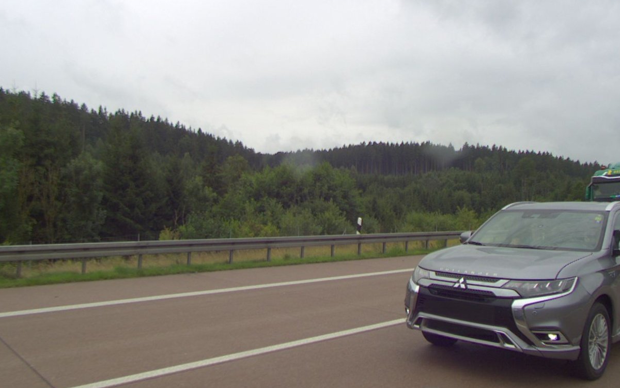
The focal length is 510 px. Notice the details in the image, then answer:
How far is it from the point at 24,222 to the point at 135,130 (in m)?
17.7

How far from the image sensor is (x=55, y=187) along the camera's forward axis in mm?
42500

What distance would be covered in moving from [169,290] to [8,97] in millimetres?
43148

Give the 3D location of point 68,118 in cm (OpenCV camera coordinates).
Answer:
(-2291, -685, 4801)

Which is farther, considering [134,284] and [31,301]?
[134,284]

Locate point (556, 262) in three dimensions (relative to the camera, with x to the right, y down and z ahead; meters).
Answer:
(2.25, 0.61, 4.76)

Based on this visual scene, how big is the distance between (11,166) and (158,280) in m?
31.9

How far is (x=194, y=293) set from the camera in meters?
9.01

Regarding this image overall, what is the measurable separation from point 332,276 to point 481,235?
5.40 m

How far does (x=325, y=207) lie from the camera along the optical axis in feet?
124

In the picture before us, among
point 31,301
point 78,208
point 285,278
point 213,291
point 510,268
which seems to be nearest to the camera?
point 510,268

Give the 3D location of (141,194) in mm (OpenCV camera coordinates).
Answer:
(-16619, 63, 49886)

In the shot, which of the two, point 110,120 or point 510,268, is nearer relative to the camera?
point 510,268

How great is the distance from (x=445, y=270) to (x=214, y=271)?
25.1 ft

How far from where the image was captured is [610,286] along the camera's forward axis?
4.85m

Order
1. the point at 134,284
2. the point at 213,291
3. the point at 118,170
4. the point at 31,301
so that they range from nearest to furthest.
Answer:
the point at 31,301 < the point at 213,291 < the point at 134,284 < the point at 118,170

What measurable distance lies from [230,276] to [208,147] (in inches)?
1940

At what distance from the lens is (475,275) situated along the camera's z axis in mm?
5155

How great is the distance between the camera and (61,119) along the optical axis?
153 feet

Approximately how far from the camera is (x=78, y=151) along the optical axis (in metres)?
48.5

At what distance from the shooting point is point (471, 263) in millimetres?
5217

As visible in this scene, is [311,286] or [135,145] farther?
[135,145]

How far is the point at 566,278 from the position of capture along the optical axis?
485 cm
